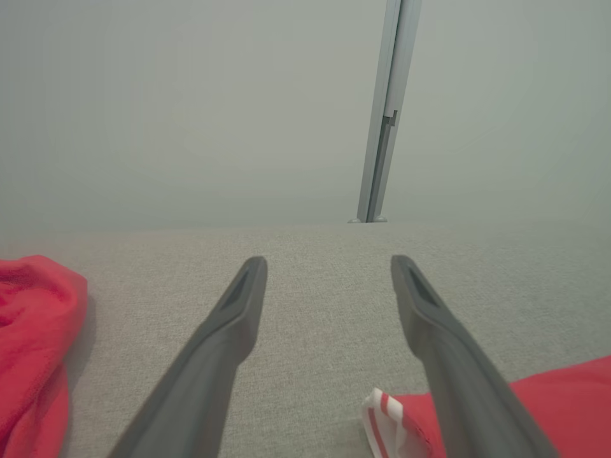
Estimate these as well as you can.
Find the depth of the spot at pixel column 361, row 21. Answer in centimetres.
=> 59.6 centimetres.
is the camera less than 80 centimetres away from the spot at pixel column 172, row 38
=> Yes.
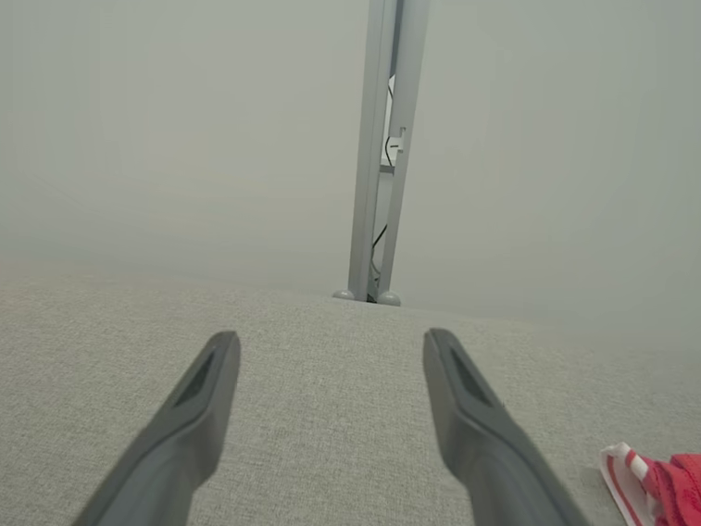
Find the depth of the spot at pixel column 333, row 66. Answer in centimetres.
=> 64.5 centimetres.
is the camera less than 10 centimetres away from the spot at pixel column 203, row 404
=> Yes.
